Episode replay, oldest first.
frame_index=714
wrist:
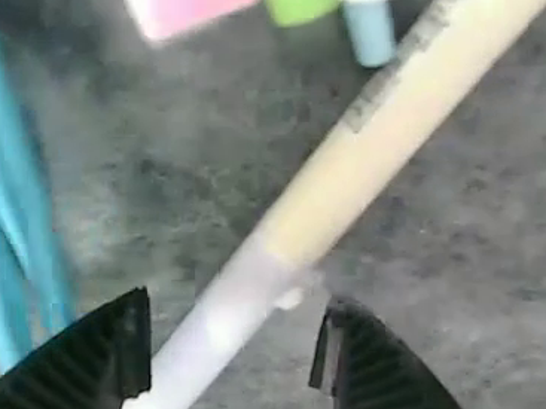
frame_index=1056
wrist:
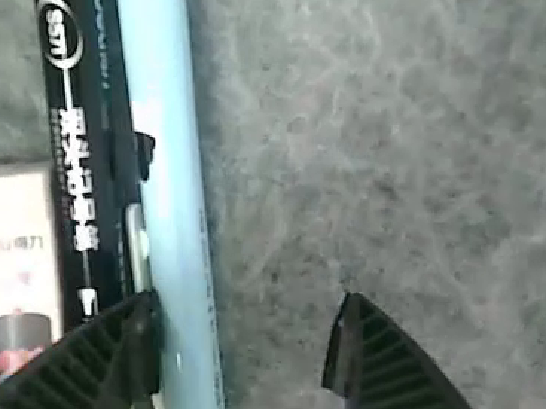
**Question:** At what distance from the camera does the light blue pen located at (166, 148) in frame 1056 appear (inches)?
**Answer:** 4.3

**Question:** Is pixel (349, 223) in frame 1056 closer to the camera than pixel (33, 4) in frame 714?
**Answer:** no

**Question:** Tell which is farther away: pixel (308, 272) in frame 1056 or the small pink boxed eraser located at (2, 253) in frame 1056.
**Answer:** pixel (308, 272) in frame 1056

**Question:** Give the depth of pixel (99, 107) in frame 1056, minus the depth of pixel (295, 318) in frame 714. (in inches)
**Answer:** -1.1

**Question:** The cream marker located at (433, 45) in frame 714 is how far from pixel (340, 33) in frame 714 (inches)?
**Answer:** 0.6

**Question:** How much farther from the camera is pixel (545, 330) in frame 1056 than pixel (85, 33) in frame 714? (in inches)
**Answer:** 1.5

